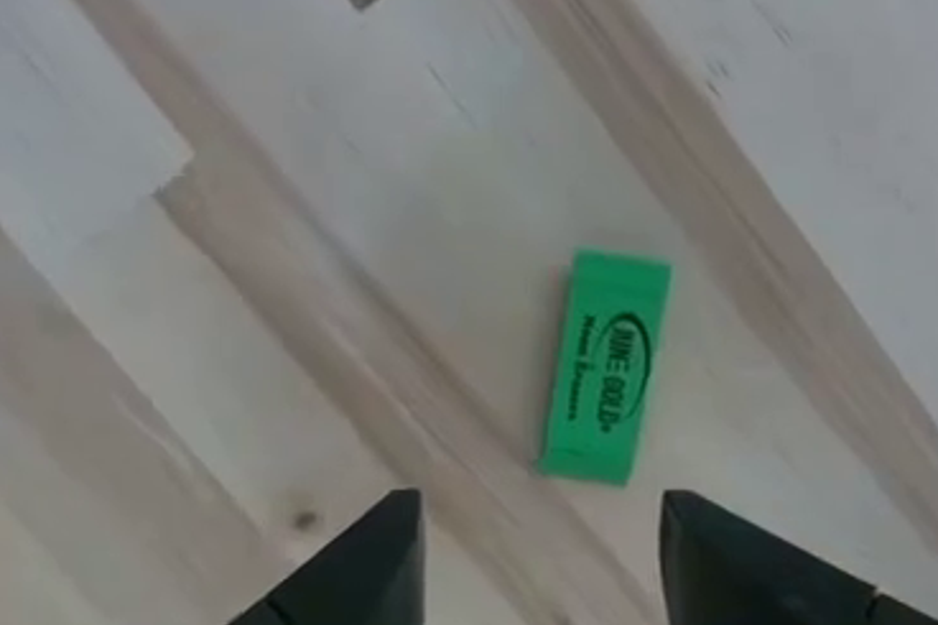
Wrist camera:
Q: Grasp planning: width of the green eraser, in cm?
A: I'd estimate 1.9 centimeters.
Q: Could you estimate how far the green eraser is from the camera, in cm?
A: That's 17.0 centimeters.
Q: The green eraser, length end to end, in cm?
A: I make the green eraser about 4.7 centimeters.
